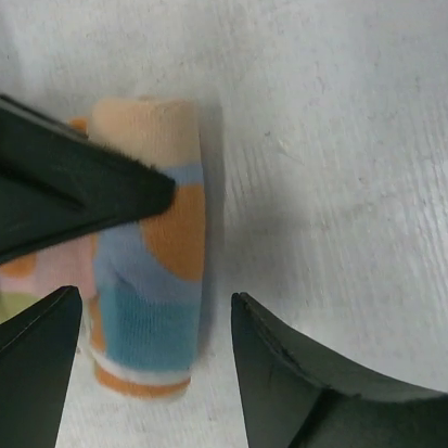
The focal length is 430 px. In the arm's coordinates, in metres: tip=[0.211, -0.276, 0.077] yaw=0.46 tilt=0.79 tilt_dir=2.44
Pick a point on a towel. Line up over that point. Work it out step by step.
Towel: pixel (138, 272)
Going straight down, the gripper lands at: (190, 277)
Error right in the image ≈ -0.019 m
Error up in the image ≈ 0.003 m
Image right, in the arm's axes = (cos(yaw), sin(yaw)) = (cos(0.46), sin(0.46)) = (0.896, 0.444)
Image up, in the arm's axes = (-sin(yaw), cos(yaw)) = (-0.444, 0.896)
Move = error right · image right + error up · image up = -0.019 · (0.896, 0.444) + 0.003 · (-0.444, 0.896) = (-0.018, -0.006) m
Target = tip + move = (0.211, -0.276) + (-0.018, -0.006) = (0.193, -0.282) m
Length of the move = √((-0.018)² + (-0.006)²) = 0.019 m
Lined up before the move (within 0.02 m)? 0.019 < 0.02, so yes
